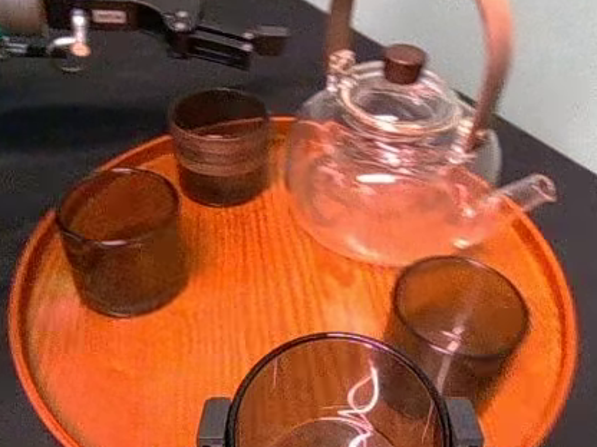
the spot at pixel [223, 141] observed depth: 37.1 centimeters
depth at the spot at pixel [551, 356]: 31.6 centimeters
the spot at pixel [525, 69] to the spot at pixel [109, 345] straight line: 42.9 centimeters
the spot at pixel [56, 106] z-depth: 51.7 centimeters
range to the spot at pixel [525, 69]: 51.7 centimeters
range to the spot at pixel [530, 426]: 27.8 centimeters
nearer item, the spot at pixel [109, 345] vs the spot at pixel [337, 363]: the spot at pixel [337, 363]
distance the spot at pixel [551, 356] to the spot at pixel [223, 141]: 24.0 centimeters
